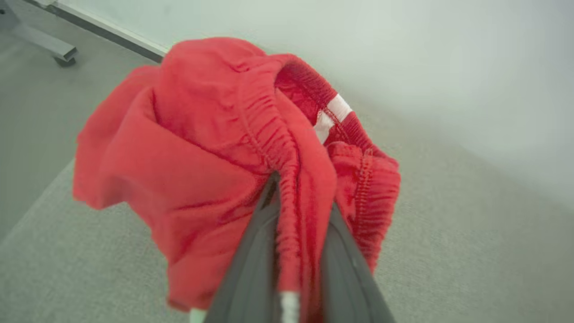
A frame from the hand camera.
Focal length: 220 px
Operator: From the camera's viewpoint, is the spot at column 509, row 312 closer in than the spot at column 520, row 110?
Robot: Yep.
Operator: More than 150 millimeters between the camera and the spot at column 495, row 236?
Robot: Yep.
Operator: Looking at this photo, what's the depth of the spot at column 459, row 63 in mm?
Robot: 372 millimeters.
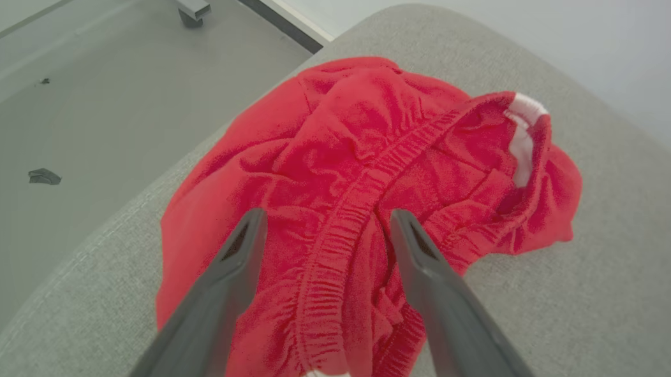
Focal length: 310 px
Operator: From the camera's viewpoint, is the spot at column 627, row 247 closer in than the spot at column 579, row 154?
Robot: Yep.
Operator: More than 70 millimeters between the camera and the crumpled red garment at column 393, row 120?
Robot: Yep.
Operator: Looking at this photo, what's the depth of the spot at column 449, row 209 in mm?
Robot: 144 millimeters.
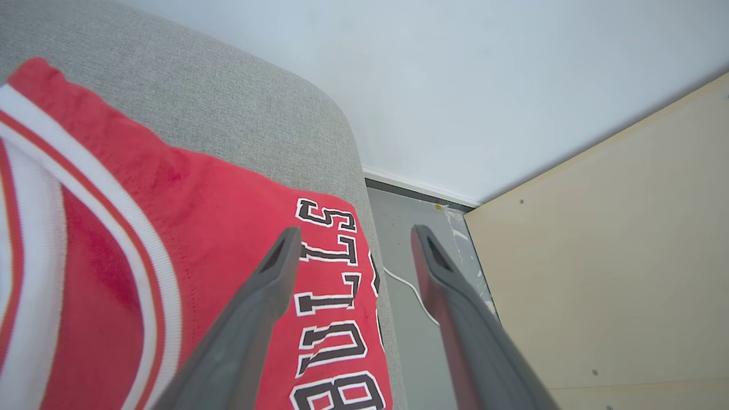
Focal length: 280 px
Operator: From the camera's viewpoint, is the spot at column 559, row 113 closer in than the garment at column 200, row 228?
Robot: Nope.
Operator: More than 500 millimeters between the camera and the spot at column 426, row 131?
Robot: Yep.
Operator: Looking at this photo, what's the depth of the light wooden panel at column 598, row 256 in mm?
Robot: 700 millimeters.
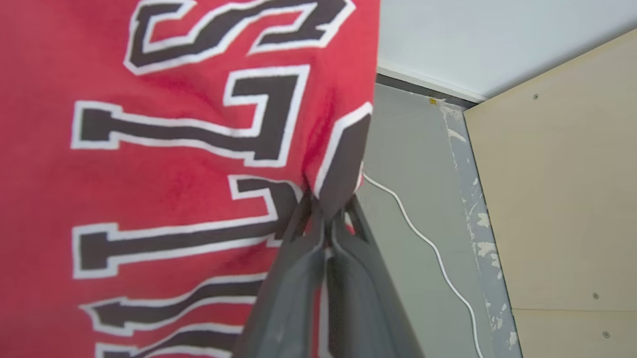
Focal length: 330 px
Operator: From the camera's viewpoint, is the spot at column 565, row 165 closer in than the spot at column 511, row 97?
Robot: Yep.
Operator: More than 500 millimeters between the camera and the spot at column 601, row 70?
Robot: Yep.
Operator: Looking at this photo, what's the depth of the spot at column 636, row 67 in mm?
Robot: 624 millimeters.
